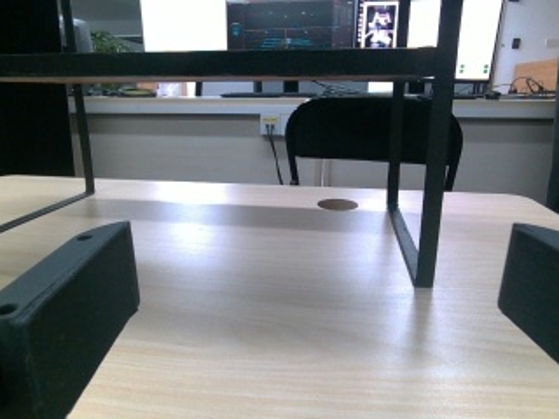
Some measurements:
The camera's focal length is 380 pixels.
The point at column 189, row 133 is how far from the camera in metres? No need to be exact.
Answer: About 1.4 m
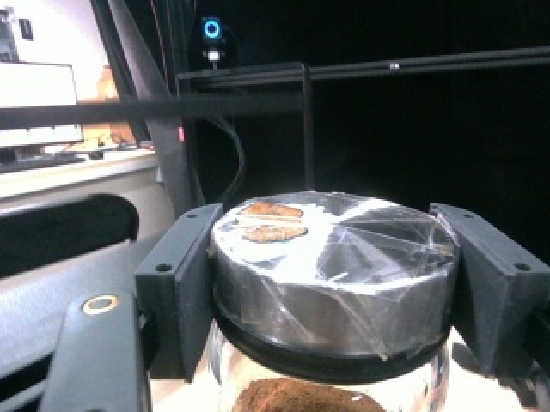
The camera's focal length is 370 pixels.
The point at column 305, row 54 is how far from the camera in metres? No need to be exact.
Answer: About 1.3 m
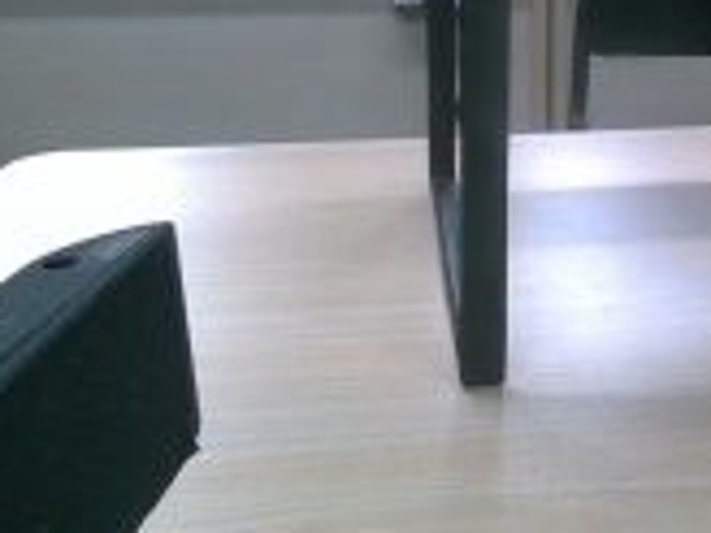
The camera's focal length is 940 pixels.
The point at column 496, row 340 is how far from the camera in metres? No need to be exact.
Answer: About 0.3 m
